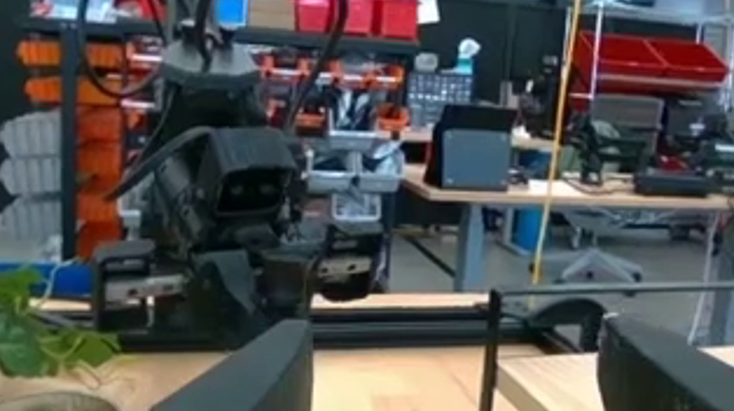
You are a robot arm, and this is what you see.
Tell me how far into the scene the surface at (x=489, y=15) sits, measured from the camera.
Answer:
~5.2 metres.
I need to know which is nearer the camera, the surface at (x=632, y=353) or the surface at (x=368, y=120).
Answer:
The surface at (x=632, y=353).
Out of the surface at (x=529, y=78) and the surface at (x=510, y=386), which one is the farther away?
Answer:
The surface at (x=529, y=78).
